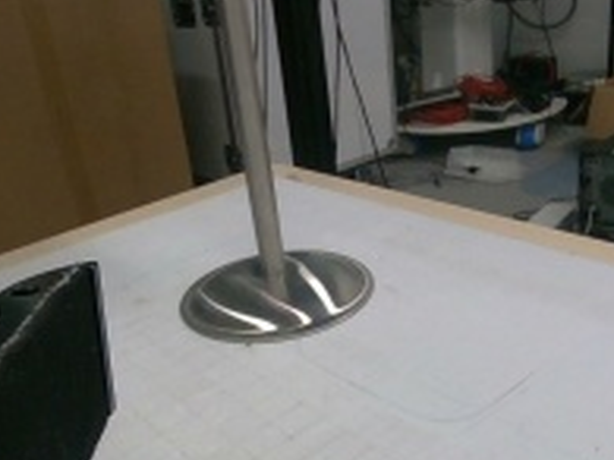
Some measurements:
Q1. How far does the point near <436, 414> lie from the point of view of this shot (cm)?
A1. 36.6

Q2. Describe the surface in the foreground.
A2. It is a flat white surface with a light wooden edge and some faint marks.

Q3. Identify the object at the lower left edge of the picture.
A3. It is a black, angular piece that looks like part of a gripper.

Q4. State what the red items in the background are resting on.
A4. A white rounded surface

